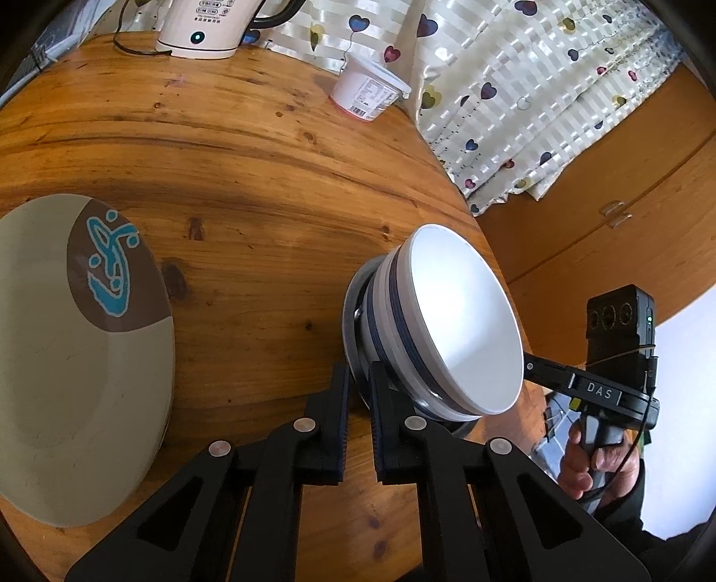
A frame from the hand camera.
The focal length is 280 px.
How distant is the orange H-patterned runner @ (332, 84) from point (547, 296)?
I can't answer that: there isn't an orange H-patterned runner in the photo.
